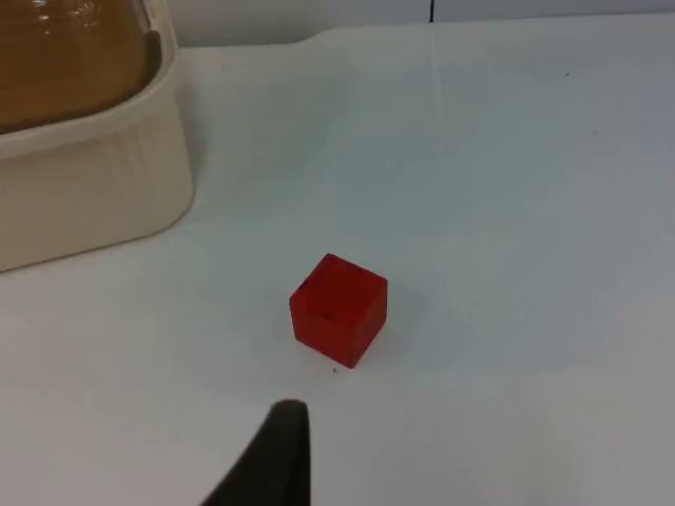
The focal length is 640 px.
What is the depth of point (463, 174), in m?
0.568
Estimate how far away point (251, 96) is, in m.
0.664
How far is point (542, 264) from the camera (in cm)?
49.6
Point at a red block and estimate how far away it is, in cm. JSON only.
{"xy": [339, 310], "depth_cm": 41.7}
